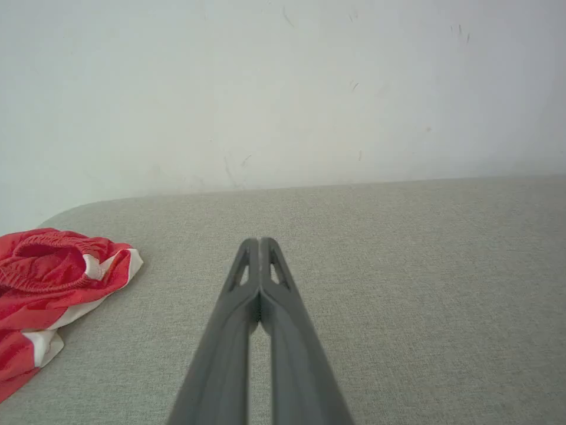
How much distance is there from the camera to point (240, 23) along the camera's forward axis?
0.431 meters

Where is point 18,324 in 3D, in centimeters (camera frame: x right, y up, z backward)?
(-21.1, -9.0, -21.5)

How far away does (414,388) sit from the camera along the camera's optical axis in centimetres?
20.0

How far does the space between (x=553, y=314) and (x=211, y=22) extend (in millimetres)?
530

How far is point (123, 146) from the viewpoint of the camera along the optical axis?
0.531 metres

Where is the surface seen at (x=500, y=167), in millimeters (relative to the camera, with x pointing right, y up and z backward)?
(480, 99, -644)

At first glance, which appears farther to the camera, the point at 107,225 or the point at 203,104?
the point at 203,104

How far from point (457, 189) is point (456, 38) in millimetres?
286

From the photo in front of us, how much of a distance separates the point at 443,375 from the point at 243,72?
475 millimetres

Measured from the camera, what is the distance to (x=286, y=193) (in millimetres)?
410

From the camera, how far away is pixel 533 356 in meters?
0.209

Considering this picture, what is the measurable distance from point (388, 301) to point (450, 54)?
1.534ft

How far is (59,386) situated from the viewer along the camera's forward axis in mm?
215

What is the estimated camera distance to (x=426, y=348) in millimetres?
218

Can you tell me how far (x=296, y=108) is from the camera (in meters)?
0.523

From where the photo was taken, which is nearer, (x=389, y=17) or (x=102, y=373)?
(x=102, y=373)

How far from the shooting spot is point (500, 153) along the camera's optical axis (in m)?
0.623

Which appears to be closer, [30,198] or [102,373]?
[102,373]

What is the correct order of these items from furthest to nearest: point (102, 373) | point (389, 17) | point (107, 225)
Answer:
1. point (389, 17)
2. point (107, 225)
3. point (102, 373)

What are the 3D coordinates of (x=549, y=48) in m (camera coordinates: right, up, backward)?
(0.473, 0.291, -0.498)

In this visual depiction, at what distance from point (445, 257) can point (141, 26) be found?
51.2cm

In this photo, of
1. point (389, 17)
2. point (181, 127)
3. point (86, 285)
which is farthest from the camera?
point (181, 127)

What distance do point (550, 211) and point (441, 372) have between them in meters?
0.255
